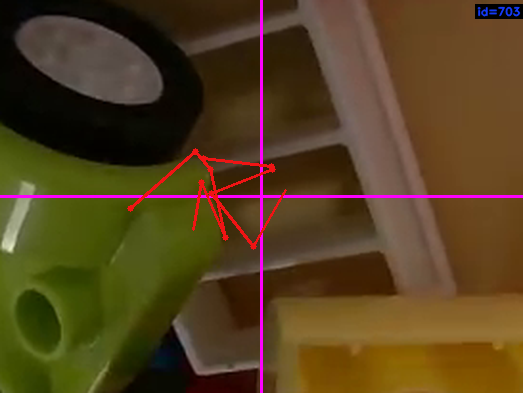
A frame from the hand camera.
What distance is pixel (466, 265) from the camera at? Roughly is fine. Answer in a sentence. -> Along the camera's viewing axis, pixel (466, 265) is 11cm out.
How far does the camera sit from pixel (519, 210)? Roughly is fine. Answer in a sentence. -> In this image, the depth of pixel (519, 210) is roughly 11cm.
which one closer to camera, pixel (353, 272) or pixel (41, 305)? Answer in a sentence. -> Between pixel (41, 305) and pixel (353, 272), the nearer to the camera turns out to be pixel (41, 305).
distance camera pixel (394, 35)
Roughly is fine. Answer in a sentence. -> The photo places pixel (394, 35) at a depth of 10cm.
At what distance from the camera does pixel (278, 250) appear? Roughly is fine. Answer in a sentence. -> The distance between the lens and pixel (278, 250) is 11cm.
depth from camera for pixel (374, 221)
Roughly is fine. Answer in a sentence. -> The estimated depth of pixel (374, 221) from the camera is 10cm.
